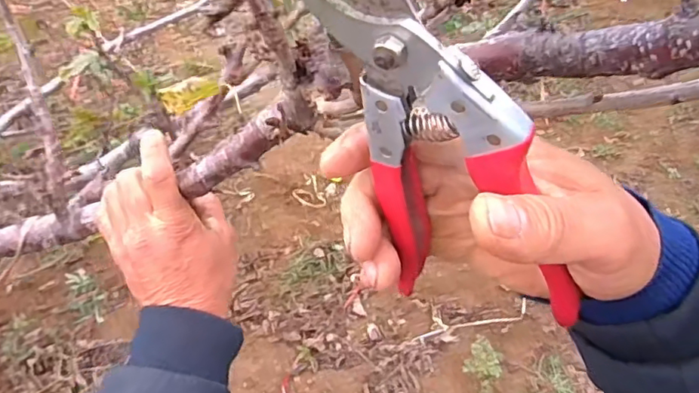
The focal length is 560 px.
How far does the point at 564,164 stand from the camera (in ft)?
0.722

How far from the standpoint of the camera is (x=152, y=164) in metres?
0.429

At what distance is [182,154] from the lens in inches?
22.41

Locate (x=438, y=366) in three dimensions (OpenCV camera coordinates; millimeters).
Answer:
(290, 534, 1819)

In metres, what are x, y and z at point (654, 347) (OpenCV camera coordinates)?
(0.154, 0.076, 0.277)

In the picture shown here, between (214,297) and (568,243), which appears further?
(214,297)

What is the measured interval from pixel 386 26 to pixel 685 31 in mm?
101

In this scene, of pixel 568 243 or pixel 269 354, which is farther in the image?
pixel 269 354

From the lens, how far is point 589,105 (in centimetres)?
24.4

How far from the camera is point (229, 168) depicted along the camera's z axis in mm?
402

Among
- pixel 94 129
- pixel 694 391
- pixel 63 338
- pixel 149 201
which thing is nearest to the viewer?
pixel 694 391

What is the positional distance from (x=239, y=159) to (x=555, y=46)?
23.0cm

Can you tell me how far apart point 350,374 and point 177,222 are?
4.841 ft

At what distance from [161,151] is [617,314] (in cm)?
32.8

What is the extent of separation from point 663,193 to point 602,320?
240.6 cm

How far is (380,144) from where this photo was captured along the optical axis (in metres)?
0.220

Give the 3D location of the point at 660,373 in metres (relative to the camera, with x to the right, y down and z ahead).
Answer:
(0.163, 0.092, 0.287)

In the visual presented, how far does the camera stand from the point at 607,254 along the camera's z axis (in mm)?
200

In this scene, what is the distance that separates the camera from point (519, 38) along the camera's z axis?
0.258 meters

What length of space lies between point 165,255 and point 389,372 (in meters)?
1.479

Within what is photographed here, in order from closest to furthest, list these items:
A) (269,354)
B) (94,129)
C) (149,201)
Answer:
(149,201) → (94,129) → (269,354)

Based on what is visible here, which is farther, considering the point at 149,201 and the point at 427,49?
the point at 149,201

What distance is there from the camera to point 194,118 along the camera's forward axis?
0.565 meters
